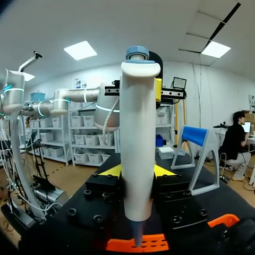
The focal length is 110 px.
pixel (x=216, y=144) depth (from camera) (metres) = 0.32
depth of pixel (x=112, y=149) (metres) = 2.64
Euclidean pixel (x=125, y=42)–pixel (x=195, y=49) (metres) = 1.55
